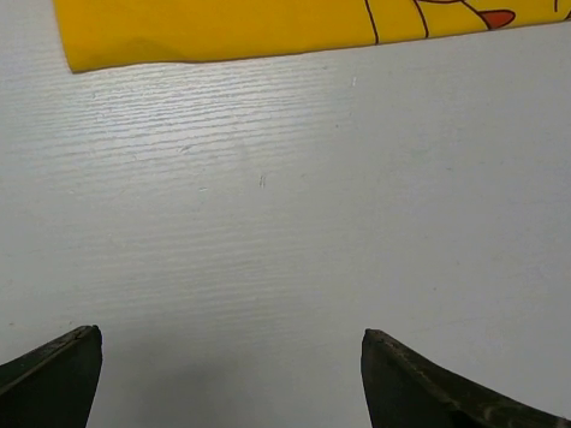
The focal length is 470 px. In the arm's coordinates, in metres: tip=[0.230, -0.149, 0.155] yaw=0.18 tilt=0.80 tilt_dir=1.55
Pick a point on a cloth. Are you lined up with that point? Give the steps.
Cloth: pixel (108, 29)
Going straight down, the gripper lands at: (191, 287)
Error right in the picture ≈ -0.045 m
Error up in the picture ≈ 0.145 m
Picture right, in the arm's axes = (cos(yaw), sin(yaw)) = (cos(0.18), sin(0.18)) = (0.984, 0.179)
Picture up, in the arm's axes = (-sin(yaw), cos(yaw)) = (-0.179, 0.984)
Move = error right × picture right + error up × picture up = -0.045 × (0.984, 0.179) + 0.145 × (-0.179, 0.984) = (-0.070, 0.135) m
Goal = tip + move = (0.230, -0.149) + (-0.070, 0.135) = (0.160, -0.014) m
Distance to move = √((-0.070)² + 0.135²) = 0.152 m
Lined up (within 0.02 m)? 0.152 ≥ 0.02, so no
